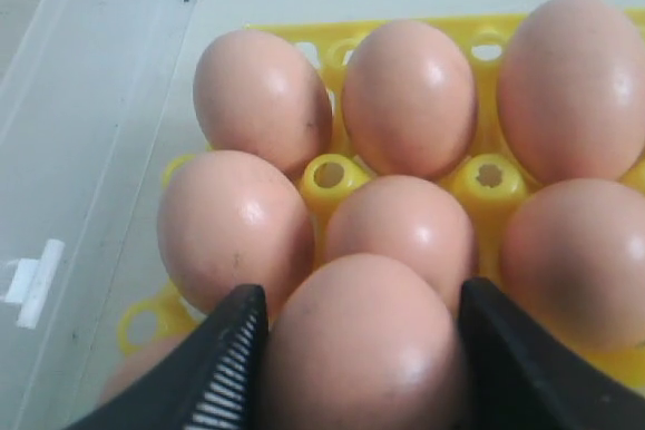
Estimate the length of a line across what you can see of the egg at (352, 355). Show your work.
Real size ≈ 3.5 cm
Edge pixels: (266, 355), (463, 355)
Size in the image = 463 - 266 = 197 px
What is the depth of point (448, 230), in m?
0.13
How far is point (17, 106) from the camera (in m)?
0.18
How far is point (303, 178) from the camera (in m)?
0.17
